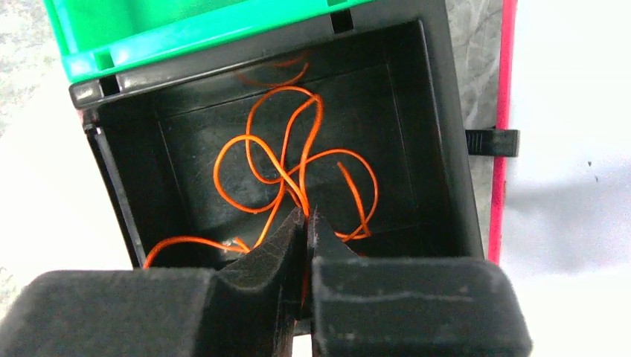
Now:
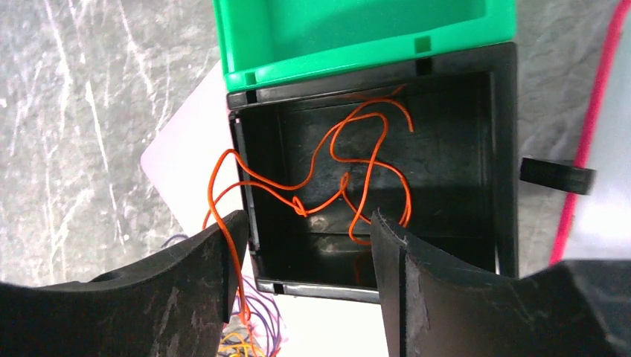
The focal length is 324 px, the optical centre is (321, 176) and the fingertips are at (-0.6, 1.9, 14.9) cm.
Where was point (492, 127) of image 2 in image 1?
[430, 88]
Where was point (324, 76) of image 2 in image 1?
[213, 47]
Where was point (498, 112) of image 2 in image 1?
[434, 69]
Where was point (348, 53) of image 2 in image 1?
[242, 12]
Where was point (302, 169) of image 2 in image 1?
[202, 185]
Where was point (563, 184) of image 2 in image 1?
[494, 149]
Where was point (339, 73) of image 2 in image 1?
[233, 40]
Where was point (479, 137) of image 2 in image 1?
[398, 116]
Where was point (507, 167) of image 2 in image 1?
[454, 133]
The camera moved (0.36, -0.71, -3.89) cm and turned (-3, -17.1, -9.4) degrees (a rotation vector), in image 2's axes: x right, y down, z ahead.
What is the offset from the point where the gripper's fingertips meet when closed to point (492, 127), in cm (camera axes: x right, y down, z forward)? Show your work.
Same point in image 1: (430, 88)
Lens distortion: small
With the camera's turn undone = (430, 88) rotated by (3, 17.1, 9.4) degrees = (575, 84)
Parallax in x = 575 − 492 = 83 px
Pixels from centre = 575 − 321 = 254 px
Depth = (focal length × move right − pixels from centre × move ahead) ÷ parallax = (324 × 0.36 − 254 × (-3.89)) ÷ 83 = (116.64 − (-988.06)) ÷ 83 = 1104.7 ÷ 83 = 13.3 cm
Right of the camera = (x − centre x) × depth ÷ focal length = (492 − 321) × 13.3 ÷ 324 = 7.0 cm
Down from the camera = (y − centre y) × depth ÷ focal length = (127 − 176) × 13.3 ÷ 324 = -2.0 cm
From the fingertips = (right, down, depth) − fingertips = (7.0, -2.0, 13.3) − (-0.6, 1.9, 14.9) = (7.6, -3.9, -1.6) cm
Between the fingers? no
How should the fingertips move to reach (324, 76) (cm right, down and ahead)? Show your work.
Same point in image 1: (213, 47)
Lens distortion: small
With the camera's turn undone = (213, 47) rotated by (3, 17.1, 9.4) degrees = (335, 25)
Parallax in y = 25 − 76 = -51 px
Pixels from centre = 25 − 176 = -151 px
Depth = (focal length × move down − pixels from centre × move ahead) ÷ parallax = (324 × (-0.71) − (-151) × (-3.89)) ÷ (-51) = (-230.04 − 587.39) ÷ (-51) = -817.43 ÷ (-51) = 16.0 cm
Right of the camera = (x − centre x) × depth ÷ focal length = (324 − 321) × 16.0 ÷ 324 = 0.1 cm
Down from the camera = (y − centre y) × depth ÷ focal length = (76 − 176) × 16.0 ÷ 324 = -4.9 cm
From the fingertips = (right, down, depth) − fingertips = (0.1, -4.9, 16.0) − (-0.6, 1.9, 14.9) = (0.7, -6.8, 1.1) cm
Between the fingers? no
